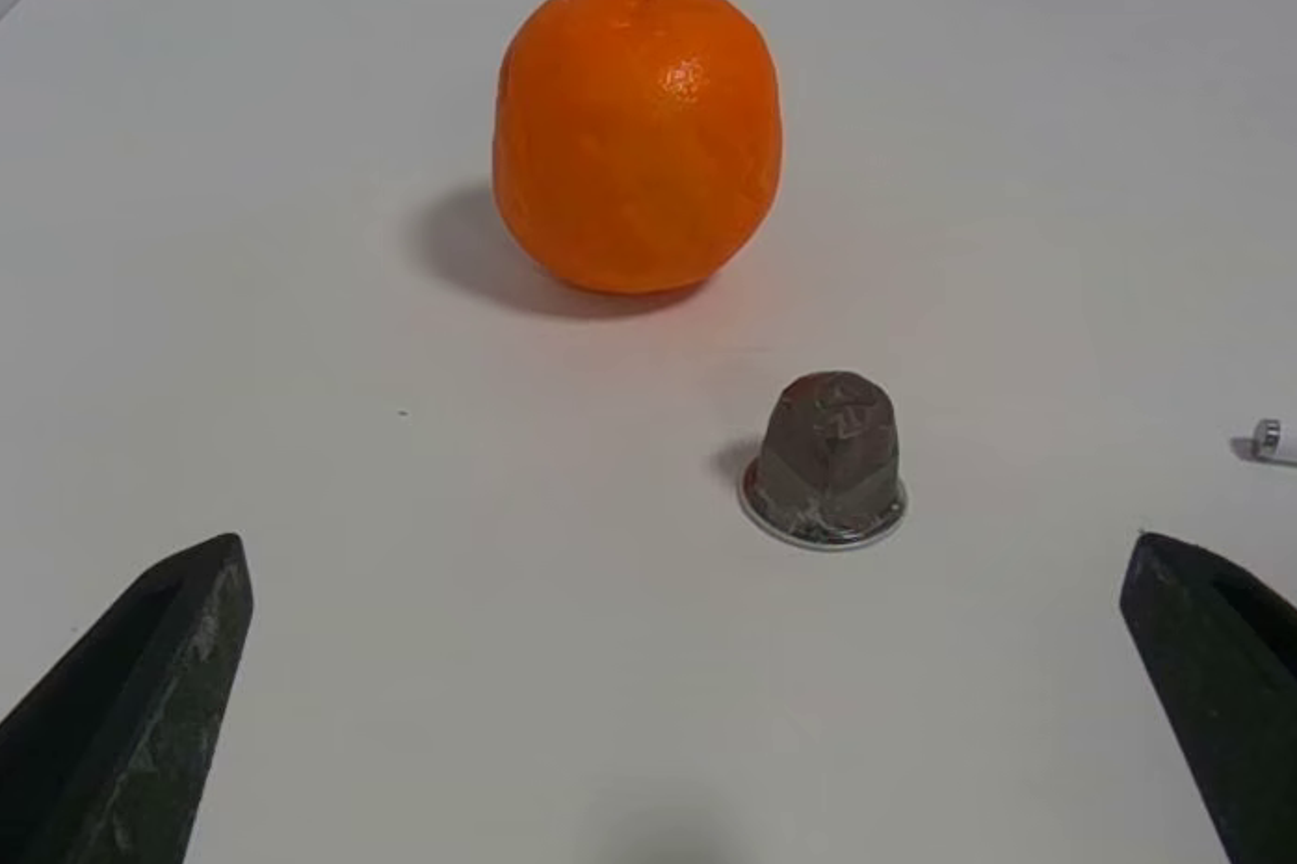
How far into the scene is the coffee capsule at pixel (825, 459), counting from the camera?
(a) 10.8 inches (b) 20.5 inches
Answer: (a) 10.8 inches
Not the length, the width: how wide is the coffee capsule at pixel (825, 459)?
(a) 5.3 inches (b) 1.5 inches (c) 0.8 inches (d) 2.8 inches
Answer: (b) 1.5 inches
